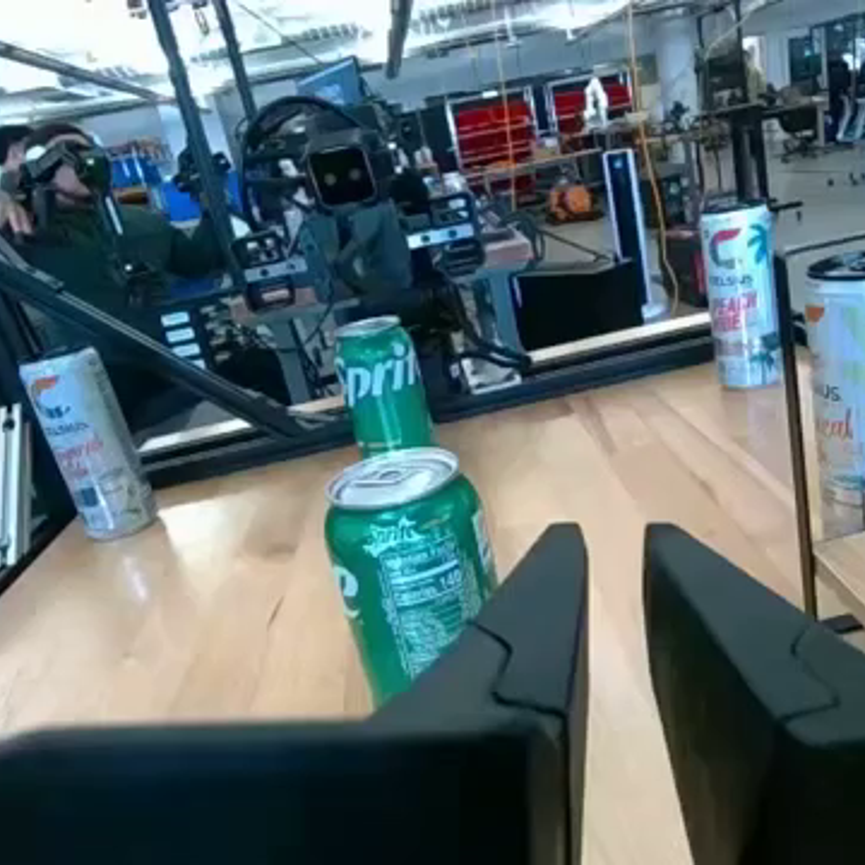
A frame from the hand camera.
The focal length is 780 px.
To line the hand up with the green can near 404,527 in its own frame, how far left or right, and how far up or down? Left 59 mm; down 78 mm.
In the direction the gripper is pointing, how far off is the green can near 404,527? 160 mm.
